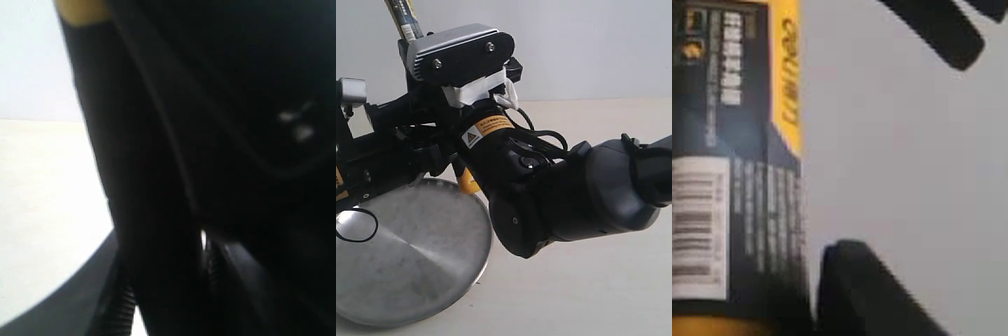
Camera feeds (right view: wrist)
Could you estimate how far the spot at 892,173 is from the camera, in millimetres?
491 mm
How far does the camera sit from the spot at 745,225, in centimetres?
10.9 cm
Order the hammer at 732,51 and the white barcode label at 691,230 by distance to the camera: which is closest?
The white barcode label
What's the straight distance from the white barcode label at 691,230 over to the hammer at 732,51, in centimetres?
3.2 cm
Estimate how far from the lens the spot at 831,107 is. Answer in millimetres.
496 mm
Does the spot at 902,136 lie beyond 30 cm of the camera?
Yes
